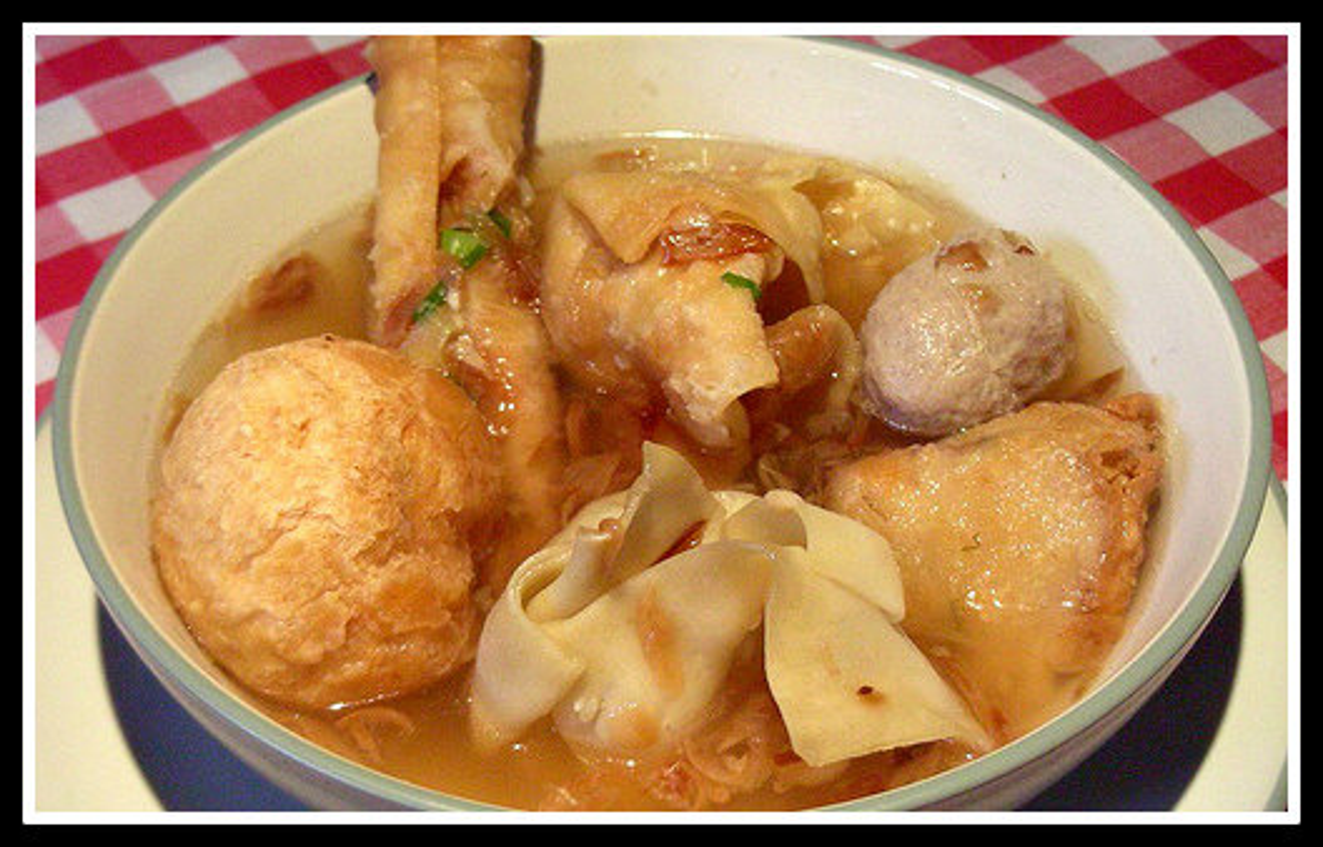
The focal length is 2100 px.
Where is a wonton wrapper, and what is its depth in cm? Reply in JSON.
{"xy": [697, 625], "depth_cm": 26.1}
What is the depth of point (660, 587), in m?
0.261
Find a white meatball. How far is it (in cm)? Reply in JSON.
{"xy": [965, 334], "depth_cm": 29.0}
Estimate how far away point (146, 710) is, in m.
0.276
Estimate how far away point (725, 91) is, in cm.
34.1
